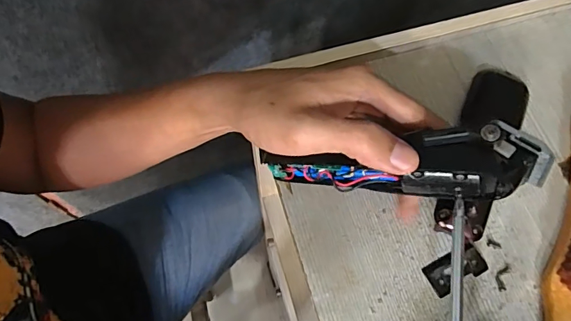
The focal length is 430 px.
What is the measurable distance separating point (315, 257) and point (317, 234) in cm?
1.6

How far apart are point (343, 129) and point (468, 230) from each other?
12.4 centimetres

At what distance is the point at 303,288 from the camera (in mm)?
556

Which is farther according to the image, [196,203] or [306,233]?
[196,203]

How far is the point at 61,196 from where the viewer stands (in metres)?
0.958

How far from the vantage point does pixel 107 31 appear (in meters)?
0.563

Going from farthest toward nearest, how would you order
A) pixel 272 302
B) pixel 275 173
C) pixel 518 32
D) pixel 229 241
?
1. pixel 272 302
2. pixel 229 241
3. pixel 518 32
4. pixel 275 173

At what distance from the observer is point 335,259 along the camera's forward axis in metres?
0.295

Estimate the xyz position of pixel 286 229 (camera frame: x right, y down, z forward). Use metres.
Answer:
(0.001, 0.094, 0.585)

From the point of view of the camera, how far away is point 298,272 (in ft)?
1.858

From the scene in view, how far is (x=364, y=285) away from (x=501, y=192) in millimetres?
105

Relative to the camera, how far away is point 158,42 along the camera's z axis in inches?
23.68

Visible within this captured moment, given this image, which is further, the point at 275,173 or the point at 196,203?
the point at 196,203

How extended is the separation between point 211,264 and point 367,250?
403mm

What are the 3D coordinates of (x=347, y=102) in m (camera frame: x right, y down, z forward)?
(0.038, -0.035, 0.261)

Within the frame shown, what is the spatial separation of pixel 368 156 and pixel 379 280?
0.323 feet

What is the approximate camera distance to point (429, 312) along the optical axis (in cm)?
27.9

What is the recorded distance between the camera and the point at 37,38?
537 millimetres

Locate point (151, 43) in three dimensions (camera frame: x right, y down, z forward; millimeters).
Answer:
(-188, -163, 601)

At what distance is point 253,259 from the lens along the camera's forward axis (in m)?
1.173

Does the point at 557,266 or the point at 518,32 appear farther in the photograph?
the point at 518,32

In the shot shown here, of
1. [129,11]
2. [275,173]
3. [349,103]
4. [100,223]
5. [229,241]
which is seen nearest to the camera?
[349,103]

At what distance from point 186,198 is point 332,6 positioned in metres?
0.362
